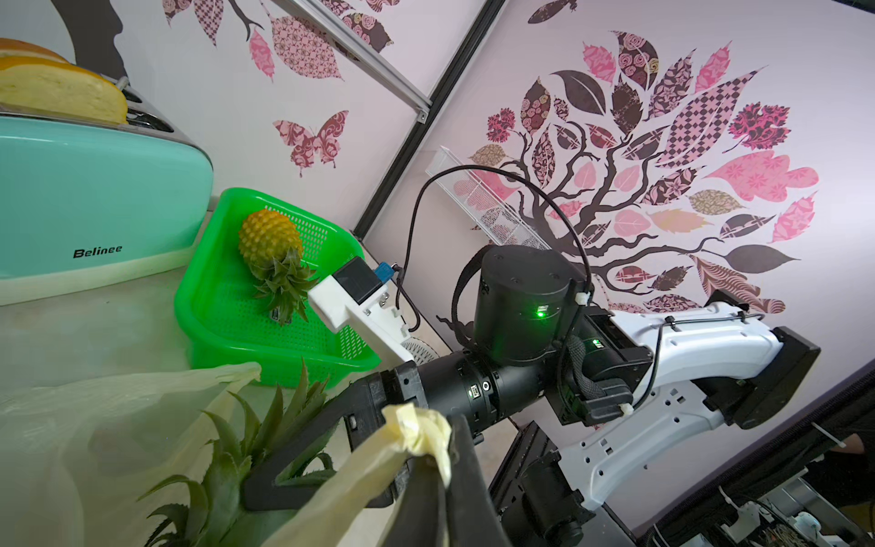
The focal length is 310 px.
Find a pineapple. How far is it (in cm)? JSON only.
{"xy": [271, 247], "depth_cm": 52.0}
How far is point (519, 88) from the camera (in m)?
0.788
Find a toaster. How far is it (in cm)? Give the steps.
Pixel: (105, 190)
Opposite edges: (91, 121), (112, 283)
Apparent size = √((112 − 91)² + (283 − 121)²) = 163 px
Real size ≈ 18.5 cm
Distance = focal length × real size / apparent size = 310 × 18.5 / 163 = 35.2 cm
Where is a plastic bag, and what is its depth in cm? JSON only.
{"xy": [414, 434], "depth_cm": 7.9}
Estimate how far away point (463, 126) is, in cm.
86.5
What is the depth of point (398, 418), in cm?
8.1
